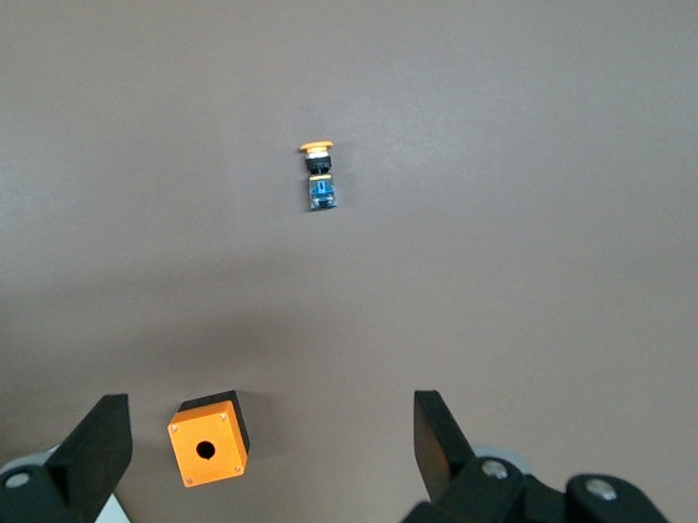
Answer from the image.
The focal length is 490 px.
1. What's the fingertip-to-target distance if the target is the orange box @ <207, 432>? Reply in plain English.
0.435 m, roughly.
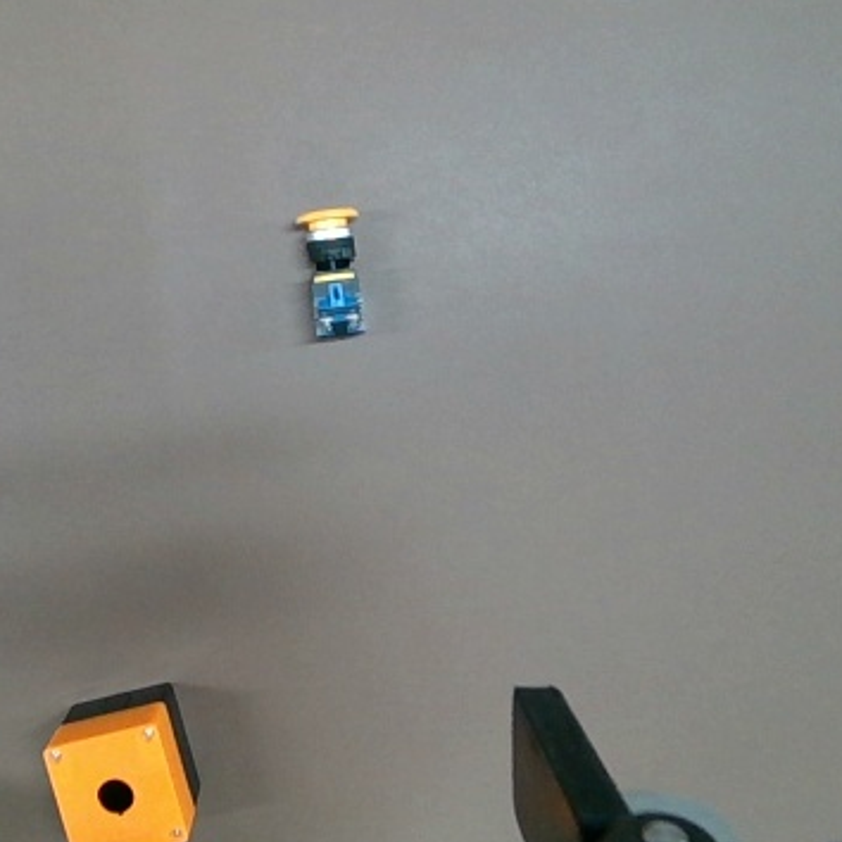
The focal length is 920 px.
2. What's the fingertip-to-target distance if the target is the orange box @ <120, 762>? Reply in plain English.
0.434 m, roughly.
